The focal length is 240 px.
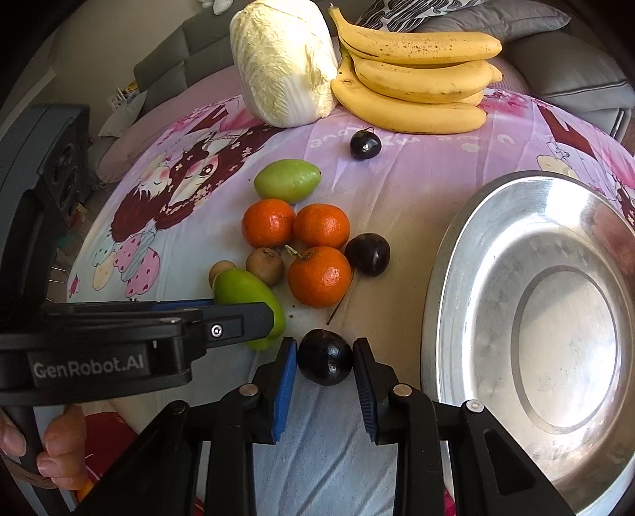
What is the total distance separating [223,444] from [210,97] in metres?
0.865

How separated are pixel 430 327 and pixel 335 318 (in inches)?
2.37

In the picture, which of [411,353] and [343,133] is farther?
[343,133]

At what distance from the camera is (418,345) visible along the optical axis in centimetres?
12.4

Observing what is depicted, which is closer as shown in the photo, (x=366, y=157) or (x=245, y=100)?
(x=366, y=157)

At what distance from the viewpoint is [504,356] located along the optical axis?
10.7 centimetres

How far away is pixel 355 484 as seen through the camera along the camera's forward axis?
0.097m

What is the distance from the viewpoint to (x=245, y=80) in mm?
186

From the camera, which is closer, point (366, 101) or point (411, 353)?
point (411, 353)

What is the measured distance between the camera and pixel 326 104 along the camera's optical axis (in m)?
0.229

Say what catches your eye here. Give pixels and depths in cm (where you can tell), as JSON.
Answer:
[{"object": "dark plum", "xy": [326, 361], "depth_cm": 11.1}, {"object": "steel plate", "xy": [468, 246], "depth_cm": 11.8}, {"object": "napa cabbage", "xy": [284, 59]}]

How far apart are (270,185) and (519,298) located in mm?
194

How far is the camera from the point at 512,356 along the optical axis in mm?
105

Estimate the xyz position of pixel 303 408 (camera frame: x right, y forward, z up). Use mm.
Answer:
(-10, 125, -73)

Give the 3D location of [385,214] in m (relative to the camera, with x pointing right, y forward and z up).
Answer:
(0.046, 0.166, 0.046)

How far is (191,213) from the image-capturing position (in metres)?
0.238

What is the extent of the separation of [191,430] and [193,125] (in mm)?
539

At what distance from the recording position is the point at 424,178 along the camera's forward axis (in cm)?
16.9
